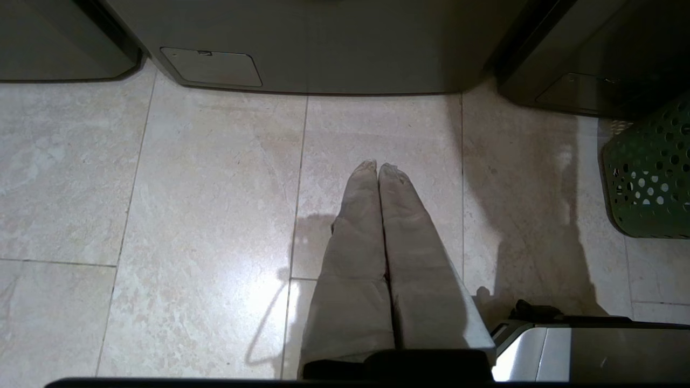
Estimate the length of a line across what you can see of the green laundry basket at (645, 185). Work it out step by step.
Actual size ≈ 21.3 cm
Edges: (645, 118), (645, 236)
Size in the image = 236 − 118 = 118 px
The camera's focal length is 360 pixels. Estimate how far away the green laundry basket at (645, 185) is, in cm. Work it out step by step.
Depth = focal length × actual size ÷ size in the image = 360 × 21.3 ÷ 118 = 65.0 cm
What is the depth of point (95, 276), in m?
0.678
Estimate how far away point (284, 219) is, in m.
0.701
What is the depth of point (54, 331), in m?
0.660
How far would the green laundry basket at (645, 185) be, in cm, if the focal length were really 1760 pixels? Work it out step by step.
Depth = focal length × actual size ÷ size in the image = 1760 × 21.3 ÷ 118 = 317.7 cm
